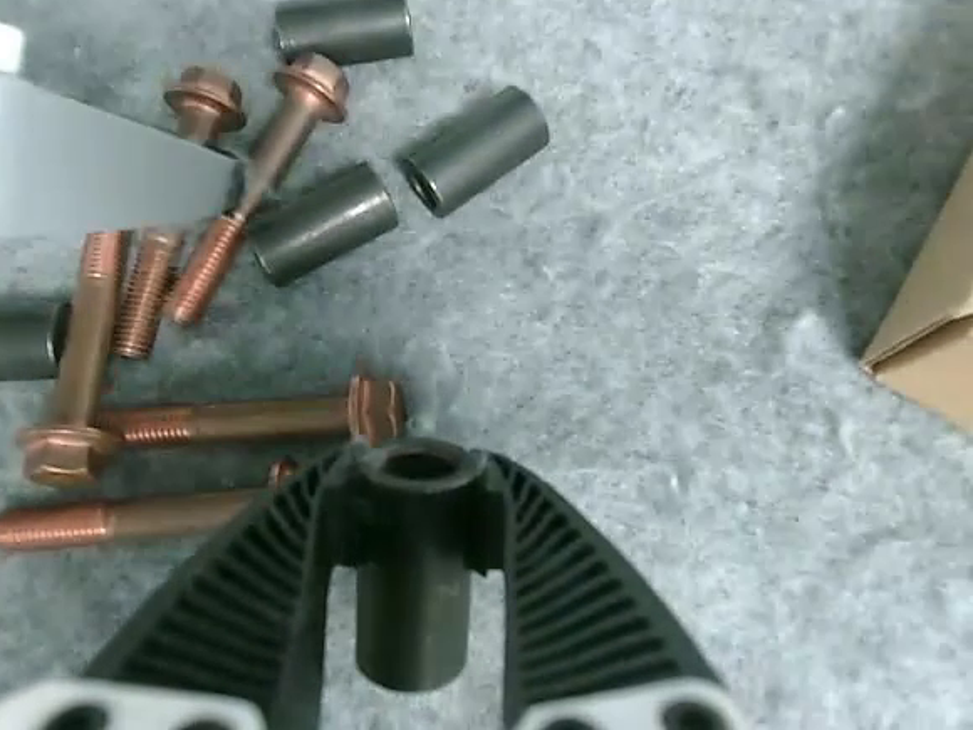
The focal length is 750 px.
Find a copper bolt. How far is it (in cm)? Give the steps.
Location: (371, 415)
Edge pixels: (101, 411), (403, 411)
Size in the image = 403 - 101 = 302 px
Actual size ≈ 6.7 cm
Distance from the camera = focal length × actual size / size in the image = 750 × 6.7 / 302 = 16.6 cm
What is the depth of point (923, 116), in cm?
19.4
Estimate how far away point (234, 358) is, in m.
0.178
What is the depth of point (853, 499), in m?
0.164
